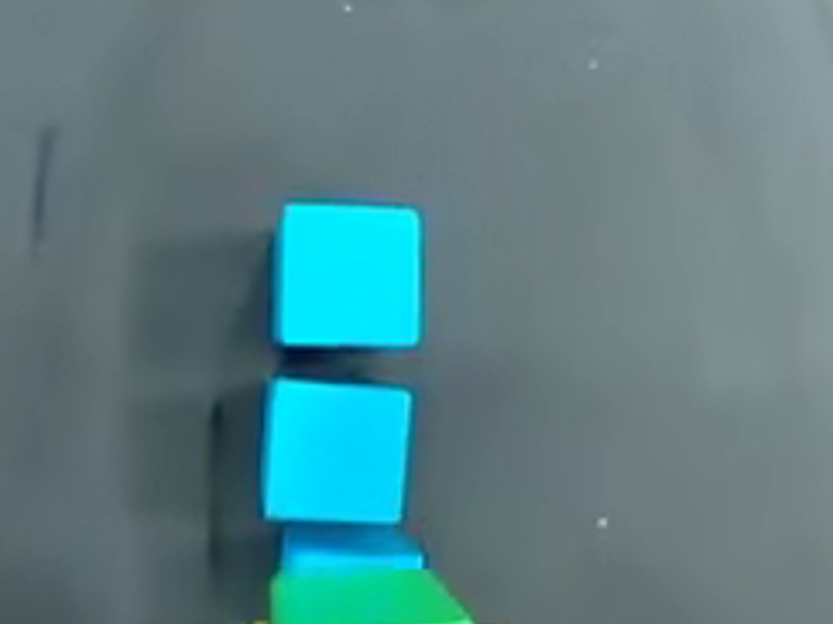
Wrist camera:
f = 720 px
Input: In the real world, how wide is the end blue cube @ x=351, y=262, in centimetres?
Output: 3.1 centimetres.
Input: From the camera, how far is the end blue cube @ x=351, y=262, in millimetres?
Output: 155 millimetres.
